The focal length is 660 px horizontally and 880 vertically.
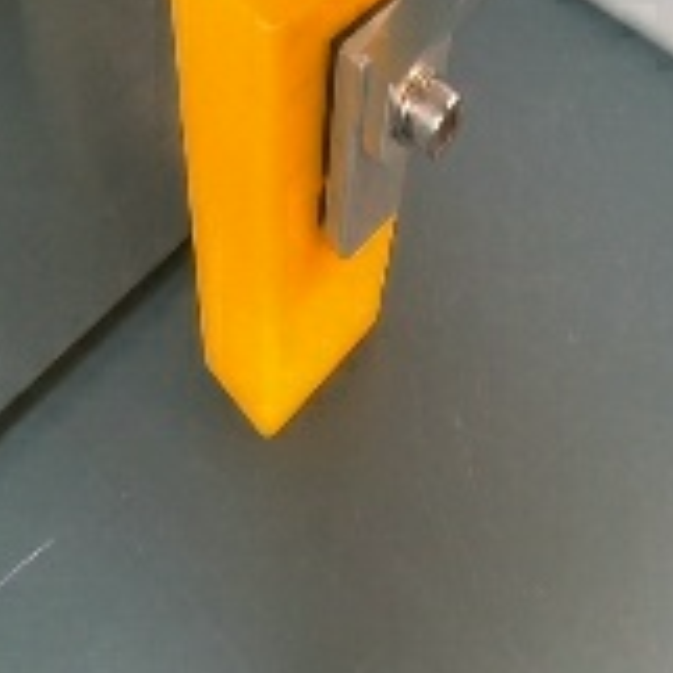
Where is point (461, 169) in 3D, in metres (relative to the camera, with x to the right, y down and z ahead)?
(0.044, -0.044, 0.235)

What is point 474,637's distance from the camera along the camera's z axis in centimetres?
16.2

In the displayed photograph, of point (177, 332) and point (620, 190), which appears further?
point (620, 190)

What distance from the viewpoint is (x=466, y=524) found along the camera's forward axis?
17.5 cm

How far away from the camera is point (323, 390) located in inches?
7.48

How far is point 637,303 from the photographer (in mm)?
212

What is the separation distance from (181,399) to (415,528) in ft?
0.229

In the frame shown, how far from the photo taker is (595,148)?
0.799 feet

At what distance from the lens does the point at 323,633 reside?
0.159 metres

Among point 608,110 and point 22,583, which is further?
point 608,110

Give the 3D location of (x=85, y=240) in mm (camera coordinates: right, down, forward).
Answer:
(-72, -21, 181)

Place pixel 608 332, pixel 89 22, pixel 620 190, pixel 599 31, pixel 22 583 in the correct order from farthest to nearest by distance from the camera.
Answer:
pixel 599 31 > pixel 620 190 > pixel 608 332 > pixel 89 22 > pixel 22 583

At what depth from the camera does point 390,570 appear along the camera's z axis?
0.550 feet

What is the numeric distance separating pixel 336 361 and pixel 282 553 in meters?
0.045

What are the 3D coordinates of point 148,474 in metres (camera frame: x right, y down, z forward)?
(-0.051, 0.028, 0.174)

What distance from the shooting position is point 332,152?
129 mm

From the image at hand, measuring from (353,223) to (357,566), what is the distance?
68 millimetres

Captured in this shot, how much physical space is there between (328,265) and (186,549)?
0.214 ft

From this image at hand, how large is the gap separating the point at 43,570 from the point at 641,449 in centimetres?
16.2

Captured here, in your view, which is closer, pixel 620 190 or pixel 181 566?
pixel 181 566

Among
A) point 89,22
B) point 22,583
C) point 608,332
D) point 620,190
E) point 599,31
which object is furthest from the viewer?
point 599,31

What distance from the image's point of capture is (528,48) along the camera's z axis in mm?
269
